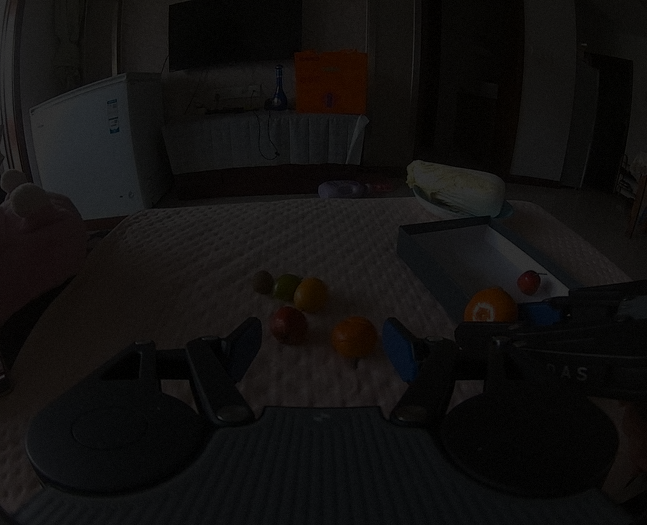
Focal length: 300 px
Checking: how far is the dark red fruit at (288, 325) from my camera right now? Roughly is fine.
258 millimetres
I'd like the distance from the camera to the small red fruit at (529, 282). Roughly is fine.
311 millimetres
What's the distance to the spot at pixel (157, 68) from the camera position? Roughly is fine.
1615 millimetres
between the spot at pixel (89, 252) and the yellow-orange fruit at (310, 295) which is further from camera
the spot at pixel (89, 252)
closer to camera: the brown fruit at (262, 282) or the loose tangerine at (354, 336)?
the loose tangerine
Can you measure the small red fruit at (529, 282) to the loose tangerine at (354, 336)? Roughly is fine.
241 millimetres
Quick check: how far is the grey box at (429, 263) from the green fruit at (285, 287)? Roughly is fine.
161 millimetres
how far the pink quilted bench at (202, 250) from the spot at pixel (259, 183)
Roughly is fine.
1442 millimetres
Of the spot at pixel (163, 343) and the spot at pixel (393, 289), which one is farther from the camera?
the spot at pixel (393, 289)
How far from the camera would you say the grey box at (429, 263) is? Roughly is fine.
326 millimetres
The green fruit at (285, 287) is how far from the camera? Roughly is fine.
313 millimetres
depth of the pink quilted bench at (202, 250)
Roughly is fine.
408 millimetres
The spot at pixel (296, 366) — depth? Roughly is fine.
249 millimetres
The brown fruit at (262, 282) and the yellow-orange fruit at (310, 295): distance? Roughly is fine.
62 millimetres
